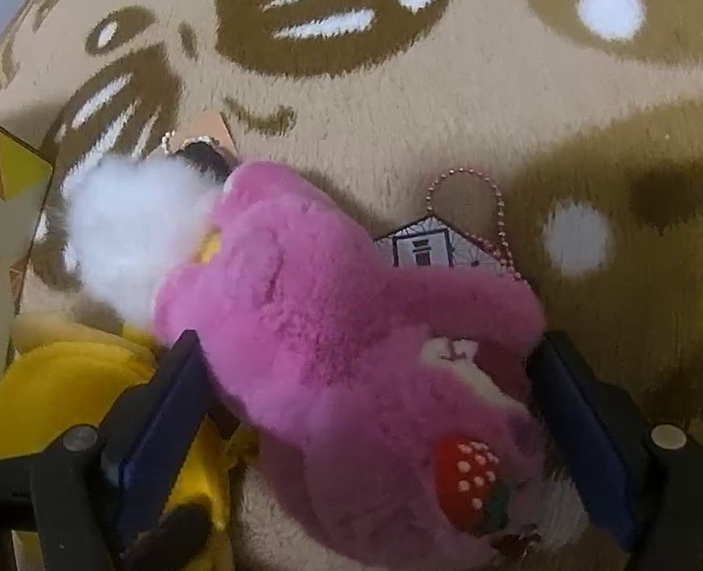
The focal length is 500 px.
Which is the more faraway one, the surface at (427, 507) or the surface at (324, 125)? surface at (324, 125)
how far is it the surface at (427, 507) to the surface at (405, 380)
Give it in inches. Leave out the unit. 1.0
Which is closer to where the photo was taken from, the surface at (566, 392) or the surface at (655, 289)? surface at (566, 392)
